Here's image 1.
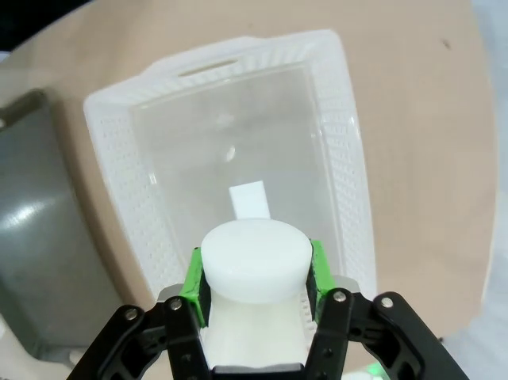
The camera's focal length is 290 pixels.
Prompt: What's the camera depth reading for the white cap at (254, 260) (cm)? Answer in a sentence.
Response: The camera sees the white cap at (254, 260) at a depth of 14 centimetres.

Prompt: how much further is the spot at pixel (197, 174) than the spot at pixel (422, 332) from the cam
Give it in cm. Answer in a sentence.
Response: Relative to the spot at pixel (422, 332), the spot at pixel (197, 174) is further back by 21 centimetres.

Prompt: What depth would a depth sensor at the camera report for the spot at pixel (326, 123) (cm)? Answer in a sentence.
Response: The distance from the camera to the spot at pixel (326, 123) is 28 centimetres.

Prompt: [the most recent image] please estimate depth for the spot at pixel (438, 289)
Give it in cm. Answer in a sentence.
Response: The camera is separated from the spot at pixel (438, 289) by 36 centimetres.

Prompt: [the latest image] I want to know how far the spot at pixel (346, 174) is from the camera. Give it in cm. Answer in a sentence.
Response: The depth of the spot at pixel (346, 174) is 25 centimetres.

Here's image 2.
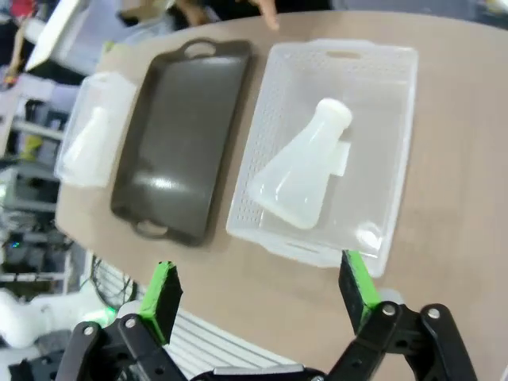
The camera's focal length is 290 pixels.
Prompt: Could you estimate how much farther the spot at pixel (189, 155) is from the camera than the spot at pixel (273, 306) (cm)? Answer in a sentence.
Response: Along the optical axis, the spot at pixel (189, 155) lies beyond the spot at pixel (273, 306) by 11 centimetres.

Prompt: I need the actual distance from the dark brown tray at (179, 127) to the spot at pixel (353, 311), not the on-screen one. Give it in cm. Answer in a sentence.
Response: As the crow flies, the dark brown tray at (179, 127) to the spot at pixel (353, 311) is 53 centimetres.

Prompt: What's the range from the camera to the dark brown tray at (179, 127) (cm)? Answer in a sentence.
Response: From the viewpoint of this photo, the dark brown tray at (179, 127) is 57 centimetres away.

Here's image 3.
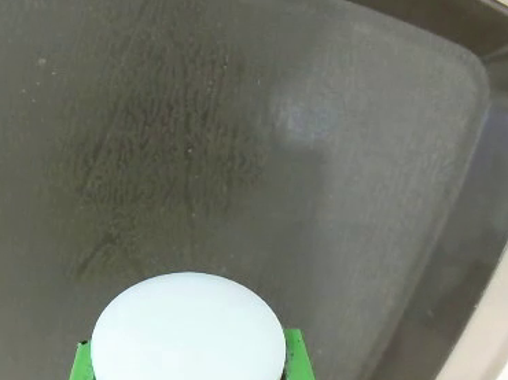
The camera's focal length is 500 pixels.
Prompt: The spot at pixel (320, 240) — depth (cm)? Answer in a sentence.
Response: The scene depth at the spot at pixel (320, 240) is 21 centimetres.

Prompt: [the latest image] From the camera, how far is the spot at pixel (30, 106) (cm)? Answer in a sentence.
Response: The spot at pixel (30, 106) is at a depth of 17 centimetres.

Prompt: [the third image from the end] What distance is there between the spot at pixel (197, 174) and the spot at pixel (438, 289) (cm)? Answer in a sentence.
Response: Measured in 3D, the distance from the spot at pixel (197, 174) to the spot at pixel (438, 289) is 38 centimetres.

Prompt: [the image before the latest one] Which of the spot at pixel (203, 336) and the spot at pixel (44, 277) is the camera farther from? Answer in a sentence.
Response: Of the spot at pixel (203, 336) and the spot at pixel (44, 277), the more distant from the viewpoint is the spot at pixel (44, 277).

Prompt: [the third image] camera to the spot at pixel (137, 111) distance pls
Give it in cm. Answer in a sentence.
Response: The spot at pixel (137, 111) appears at a camera distance of 18 centimetres.

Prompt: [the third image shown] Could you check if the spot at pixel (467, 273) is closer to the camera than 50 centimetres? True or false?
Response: true

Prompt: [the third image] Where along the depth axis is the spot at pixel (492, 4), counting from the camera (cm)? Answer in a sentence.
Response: As far as I can tell, the spot at pixel (492, 4) is 17 centimetres from the camera.

